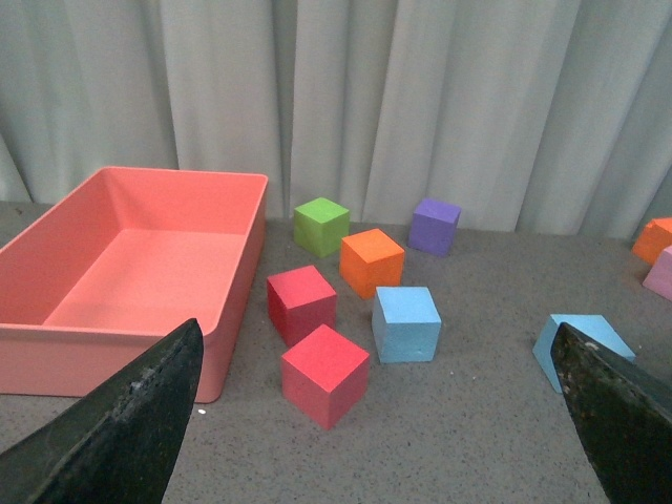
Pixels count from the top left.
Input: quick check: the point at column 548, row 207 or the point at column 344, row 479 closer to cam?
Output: The point at column 344, row 479.
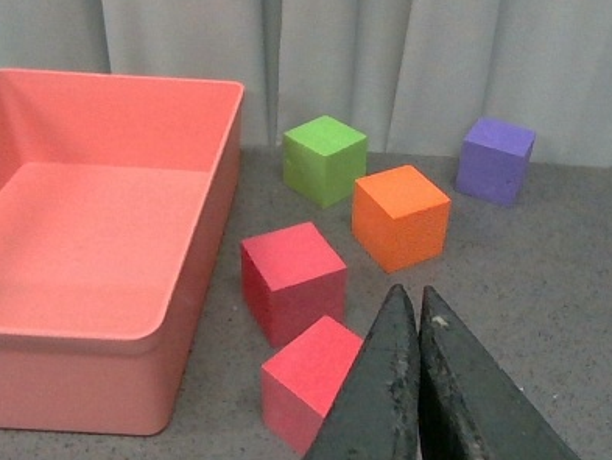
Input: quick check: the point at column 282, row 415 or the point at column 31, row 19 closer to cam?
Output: The point at column 282, row 415.
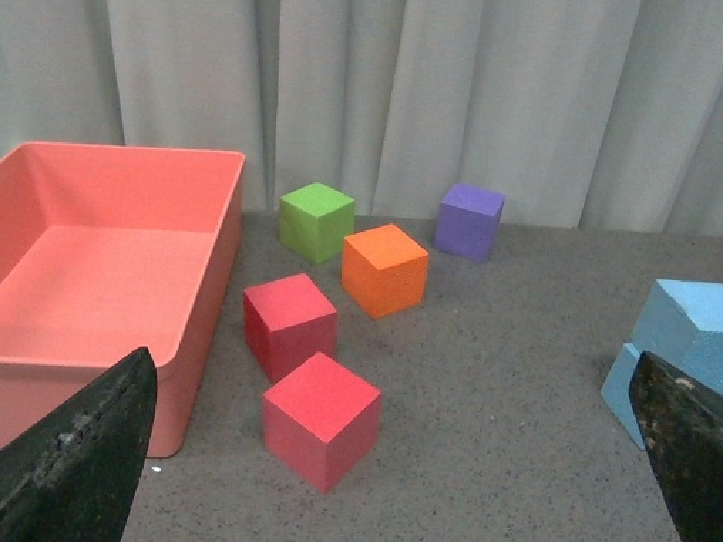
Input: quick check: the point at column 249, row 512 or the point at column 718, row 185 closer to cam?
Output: The point at column 249, row 512.
